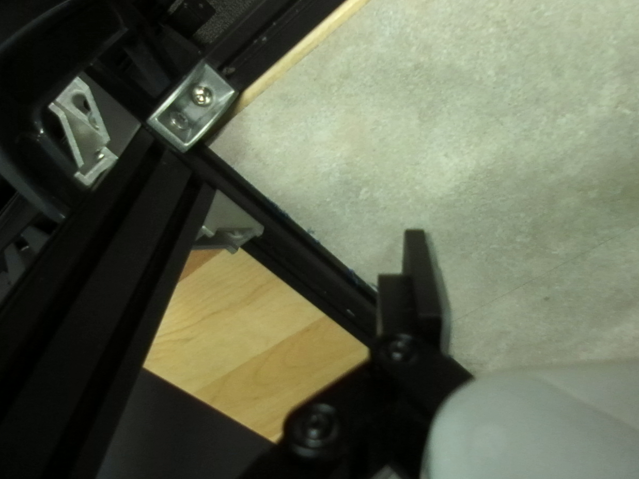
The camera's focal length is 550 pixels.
Range to the spot at [405, 402] in inches? Round it.

4 inches

Range to the spot at [626, 223] in inches? Round it.

10 inches

Range to the spot at [237, 416] in inches? Round it.

15 inches

Range to the spot at [186, 176] in inches? Round it.

9 inches

Range to the spot at [368, 334] in inches? Round it.

12 inches

Range to the spot at [137, 284] in inches? Round it.

7 inches

Determine the distance from the spot at [237, 416] to the spot at [405, 402]. (in inches) Round it.

12 inches

What is the true 3D distance from the spot at [137, 284] to the spot at [368, 334] in inches? Round it.

6 inches

